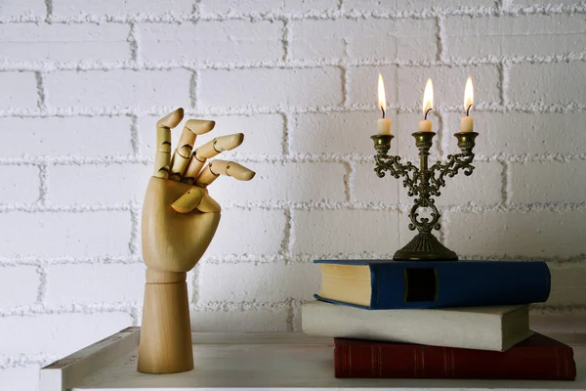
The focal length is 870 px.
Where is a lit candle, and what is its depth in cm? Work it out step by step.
Position in the image: (383, 105)
Edges: (381, 74), (384, 135)
Span in pixels = √((384 − 381)² + (135 − 74)²) = 61 px
Actual span ≈ 6.6 cm
Depth = focal length × actual span / span in pixels = 870 × 6.6 / 61 = 94.1 cm
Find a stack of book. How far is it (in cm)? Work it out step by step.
Position in the image: (437, 321)
Edges: (302, 309), (571, 350)
Span in pixels = √((571 − 302)² + (350 − 309)²) = 272 px
Actual span ≈ 25.8 cm
Depth = focal length × actual span / span in pixels = 870 × 25.8 / 272 = 82.5 cm
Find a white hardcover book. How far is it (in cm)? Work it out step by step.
Position in the image: (421, 325)
Edges: (302, 321), (530, 330)
Span in pixels = √((530 − 302)² + (330 − 321)²) = 228 px
Actual span ≈ 21.7 cm
Depth = focal length × actual span / span in pixels = 870 × 21.7 / 228 = 82.8 cm
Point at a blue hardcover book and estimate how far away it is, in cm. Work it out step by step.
Position in the image: (433, 283)
Edges: (321, 283), (550, 282)
Span in pixels = √((550 − 321)² + (283 − 282)²) = 229 px
Actual span ≈ 21.8 cm
Depth = focal length × actual span / span in pixels = 870 × 21.8 / 229 = 82.8 cm
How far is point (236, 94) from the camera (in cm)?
109.5
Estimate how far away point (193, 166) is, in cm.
87.9
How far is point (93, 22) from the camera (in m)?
1.107
